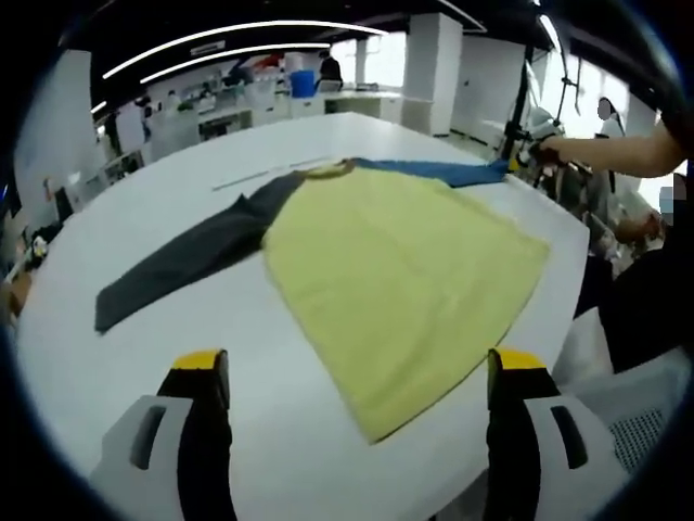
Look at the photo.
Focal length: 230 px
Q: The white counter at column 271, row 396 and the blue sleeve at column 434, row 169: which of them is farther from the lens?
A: The blue sleeve.
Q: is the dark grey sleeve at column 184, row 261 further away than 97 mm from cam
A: Yes.
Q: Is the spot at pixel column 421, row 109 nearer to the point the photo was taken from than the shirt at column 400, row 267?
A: No.
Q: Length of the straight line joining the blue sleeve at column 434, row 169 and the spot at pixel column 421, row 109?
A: Roughly 3937 mm.
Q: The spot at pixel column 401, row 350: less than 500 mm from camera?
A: Yes.
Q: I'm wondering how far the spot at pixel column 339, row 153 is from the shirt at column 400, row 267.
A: Roughly 390 mm.
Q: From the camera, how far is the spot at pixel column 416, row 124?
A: Roughly 3654 mm.
